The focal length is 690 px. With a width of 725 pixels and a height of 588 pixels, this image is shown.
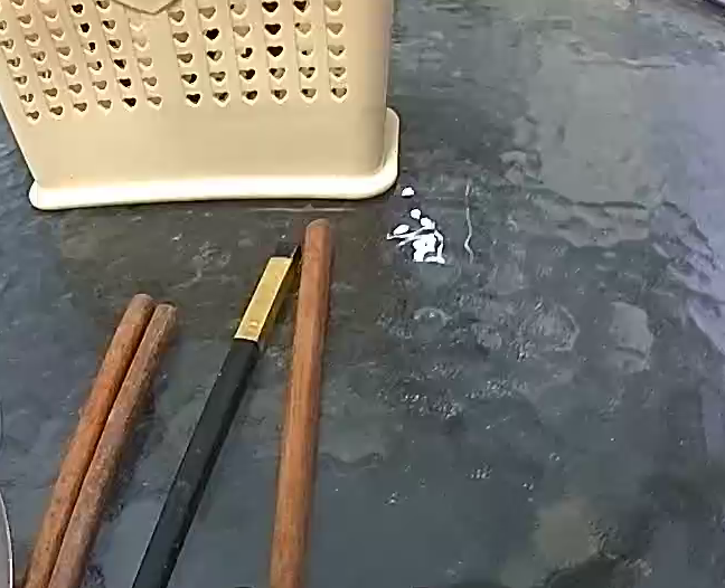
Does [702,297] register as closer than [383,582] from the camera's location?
No

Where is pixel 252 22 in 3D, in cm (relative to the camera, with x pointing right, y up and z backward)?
(-3.0, 7.9, -18.7)

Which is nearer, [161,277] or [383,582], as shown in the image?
[383,582]

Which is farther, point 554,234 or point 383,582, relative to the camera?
point 554,234

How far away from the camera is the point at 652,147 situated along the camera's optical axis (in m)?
0.260

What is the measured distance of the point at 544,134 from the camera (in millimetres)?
263

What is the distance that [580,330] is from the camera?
0.183m

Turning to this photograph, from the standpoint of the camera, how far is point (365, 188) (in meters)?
0.224

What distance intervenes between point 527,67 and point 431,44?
0.050 m

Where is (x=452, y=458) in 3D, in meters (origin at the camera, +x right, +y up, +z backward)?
(0.021, -0.037, -0.153)

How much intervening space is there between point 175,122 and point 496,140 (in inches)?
4.70

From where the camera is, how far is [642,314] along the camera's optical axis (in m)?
0.188

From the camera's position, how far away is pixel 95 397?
158mm

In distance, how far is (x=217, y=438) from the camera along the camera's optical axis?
155 millimetres

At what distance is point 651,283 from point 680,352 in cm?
2.8

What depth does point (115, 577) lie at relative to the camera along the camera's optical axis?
0.430 ft

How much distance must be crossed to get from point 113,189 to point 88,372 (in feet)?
0.266

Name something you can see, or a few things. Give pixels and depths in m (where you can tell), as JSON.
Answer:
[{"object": "round textured glass table", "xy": [718, 337]}, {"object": "single long brown wooden chopstick", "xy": [289, 558], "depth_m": 0.132}, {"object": "gold band", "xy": [266, 301]}]
